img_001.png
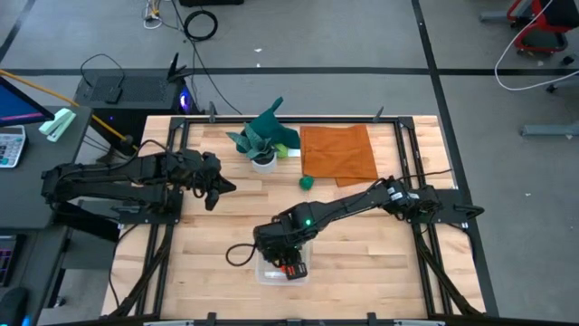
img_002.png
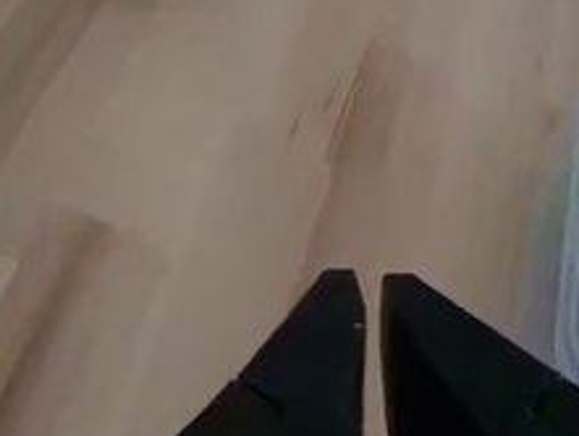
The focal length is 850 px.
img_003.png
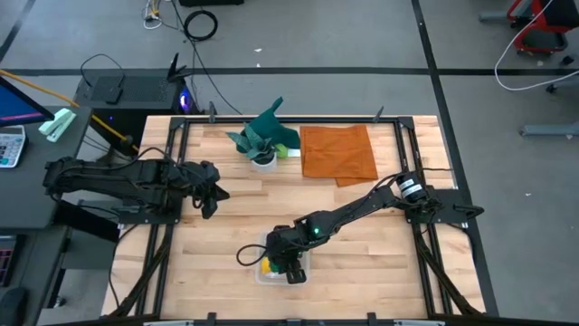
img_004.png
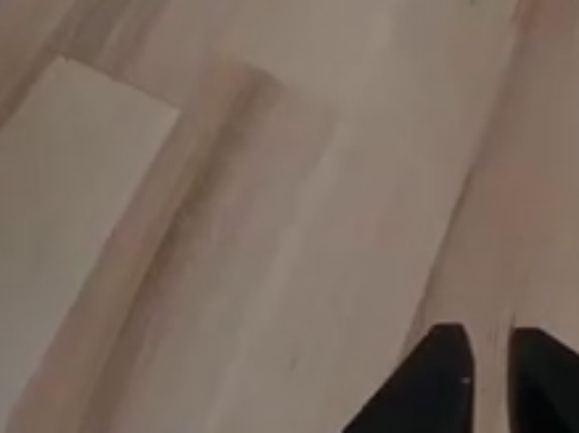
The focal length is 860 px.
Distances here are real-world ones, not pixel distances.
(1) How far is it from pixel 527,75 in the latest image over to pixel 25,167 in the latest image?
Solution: 173 mm or so.
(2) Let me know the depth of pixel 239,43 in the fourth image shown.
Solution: 290 mm, roughly.
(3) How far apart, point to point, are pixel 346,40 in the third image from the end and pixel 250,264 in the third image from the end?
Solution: Close to 124 mm.
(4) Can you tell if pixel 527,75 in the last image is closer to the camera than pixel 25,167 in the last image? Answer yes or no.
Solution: No.
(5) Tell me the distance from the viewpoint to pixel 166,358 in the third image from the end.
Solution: The camera is 287 mm from pixel 166,358 in the third image from the end.
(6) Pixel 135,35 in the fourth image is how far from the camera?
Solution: 284 mm or so.
